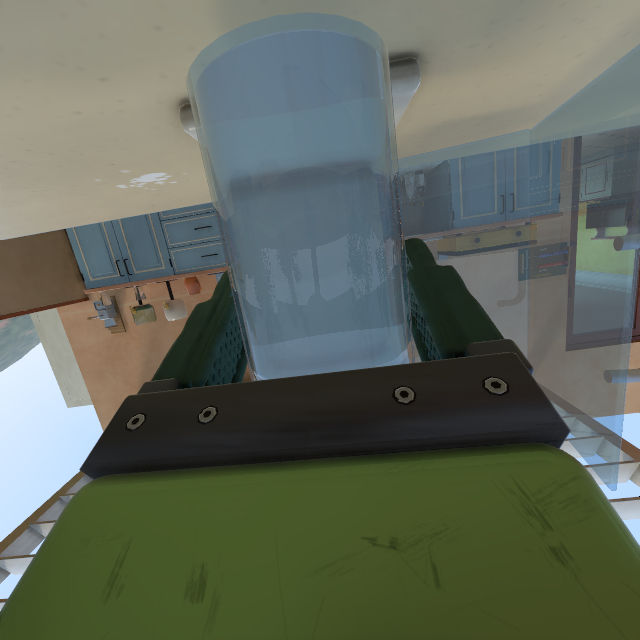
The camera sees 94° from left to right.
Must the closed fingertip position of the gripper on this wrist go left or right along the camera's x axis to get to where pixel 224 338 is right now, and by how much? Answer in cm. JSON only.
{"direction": "left", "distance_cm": 4.0}

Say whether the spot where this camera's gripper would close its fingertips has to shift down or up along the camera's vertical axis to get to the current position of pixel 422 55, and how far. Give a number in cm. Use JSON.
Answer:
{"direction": "up", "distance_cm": 11.3}

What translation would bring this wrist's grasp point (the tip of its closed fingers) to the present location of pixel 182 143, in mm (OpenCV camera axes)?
(-99, -103, 55)

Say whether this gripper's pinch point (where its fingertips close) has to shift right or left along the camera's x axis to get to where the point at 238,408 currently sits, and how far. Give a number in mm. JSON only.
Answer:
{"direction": "left", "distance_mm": 20}

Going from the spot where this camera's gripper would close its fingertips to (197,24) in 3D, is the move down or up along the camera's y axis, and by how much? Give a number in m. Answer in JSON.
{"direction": "up", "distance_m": 0.087}

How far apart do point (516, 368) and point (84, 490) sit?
8.9 cm

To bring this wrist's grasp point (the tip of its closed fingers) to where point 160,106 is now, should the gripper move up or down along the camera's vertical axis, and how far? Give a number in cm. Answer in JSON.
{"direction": "up", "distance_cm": 9.2}

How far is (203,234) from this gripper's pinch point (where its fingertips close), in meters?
2.178

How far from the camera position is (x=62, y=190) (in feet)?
0.866

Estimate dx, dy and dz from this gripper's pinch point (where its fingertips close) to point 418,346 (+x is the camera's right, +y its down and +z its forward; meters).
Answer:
(0.037, 0.032, -0.036)

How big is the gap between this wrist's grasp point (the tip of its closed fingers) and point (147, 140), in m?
0.156

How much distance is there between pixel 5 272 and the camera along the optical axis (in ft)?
7.005

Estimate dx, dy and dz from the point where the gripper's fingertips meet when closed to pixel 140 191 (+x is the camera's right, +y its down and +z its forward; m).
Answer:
(-0.189, -0.112, 0.154)

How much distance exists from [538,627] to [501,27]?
21.0 cm

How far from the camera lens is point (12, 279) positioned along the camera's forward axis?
217.5cm

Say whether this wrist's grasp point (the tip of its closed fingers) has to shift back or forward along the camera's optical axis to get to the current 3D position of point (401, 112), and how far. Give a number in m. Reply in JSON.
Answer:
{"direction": "forward", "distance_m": 0.027}

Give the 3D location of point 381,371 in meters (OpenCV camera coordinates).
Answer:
(0.014, 0.012, 0.066)

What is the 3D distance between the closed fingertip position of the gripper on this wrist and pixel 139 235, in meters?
2.399

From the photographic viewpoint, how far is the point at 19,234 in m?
0.419

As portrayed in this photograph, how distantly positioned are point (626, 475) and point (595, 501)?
265.1 cm
